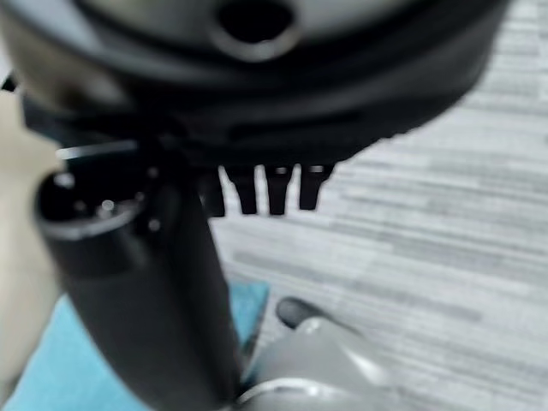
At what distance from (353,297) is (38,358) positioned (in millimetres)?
547

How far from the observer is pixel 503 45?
0.609 meters

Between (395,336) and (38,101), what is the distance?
1.980 ft

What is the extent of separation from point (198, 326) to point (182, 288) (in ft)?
0.043

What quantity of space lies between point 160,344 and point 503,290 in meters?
0.641

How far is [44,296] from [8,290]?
45mm

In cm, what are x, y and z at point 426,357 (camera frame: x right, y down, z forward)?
(29.1, 27.3, 48.9)

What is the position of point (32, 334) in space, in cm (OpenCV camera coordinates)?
(-35.5, 17.8, 37.6)

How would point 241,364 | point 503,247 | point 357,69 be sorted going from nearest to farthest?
point 357,69
point 241,364
point 503,247

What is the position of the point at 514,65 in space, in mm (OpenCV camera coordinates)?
(560, -345, 589)

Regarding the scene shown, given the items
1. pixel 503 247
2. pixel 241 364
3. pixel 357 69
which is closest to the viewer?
pixel 357 69

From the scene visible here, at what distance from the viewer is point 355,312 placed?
0.537 m

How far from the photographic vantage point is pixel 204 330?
6.9cm

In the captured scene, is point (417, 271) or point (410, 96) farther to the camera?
point (417, 271)

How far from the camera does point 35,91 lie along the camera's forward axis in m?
0.047

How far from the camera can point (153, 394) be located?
7.1 cm

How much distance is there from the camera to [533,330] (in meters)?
0.460

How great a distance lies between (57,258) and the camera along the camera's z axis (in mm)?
50

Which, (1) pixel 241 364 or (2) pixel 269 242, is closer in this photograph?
(1) pixel 241 364

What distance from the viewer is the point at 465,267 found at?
1.685ft

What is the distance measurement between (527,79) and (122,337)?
0.865 m

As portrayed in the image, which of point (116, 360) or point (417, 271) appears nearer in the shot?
point (116, 360)

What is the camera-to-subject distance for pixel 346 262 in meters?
0.569
